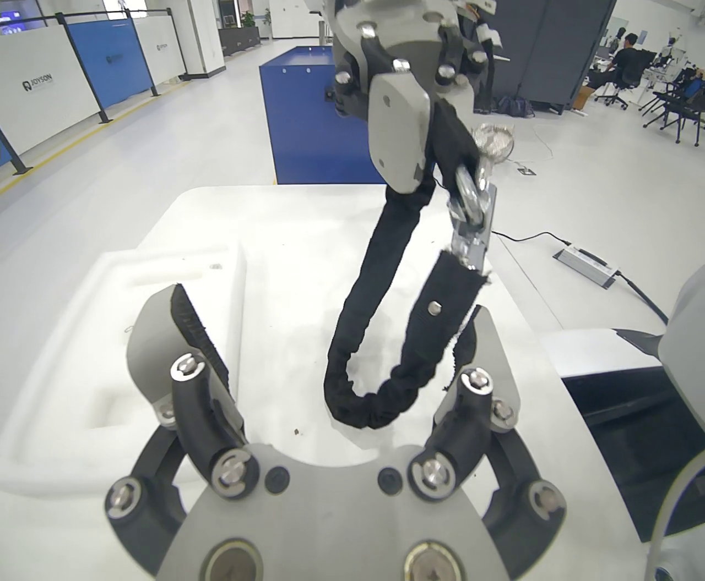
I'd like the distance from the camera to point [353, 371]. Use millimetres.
294 millimetres.
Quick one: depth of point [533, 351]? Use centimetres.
31 centimetres.
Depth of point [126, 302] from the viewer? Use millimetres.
323 millimetres.
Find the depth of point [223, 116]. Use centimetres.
306 centimetres.
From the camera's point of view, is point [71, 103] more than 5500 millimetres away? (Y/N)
N.
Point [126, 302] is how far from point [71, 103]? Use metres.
4.22 metres.
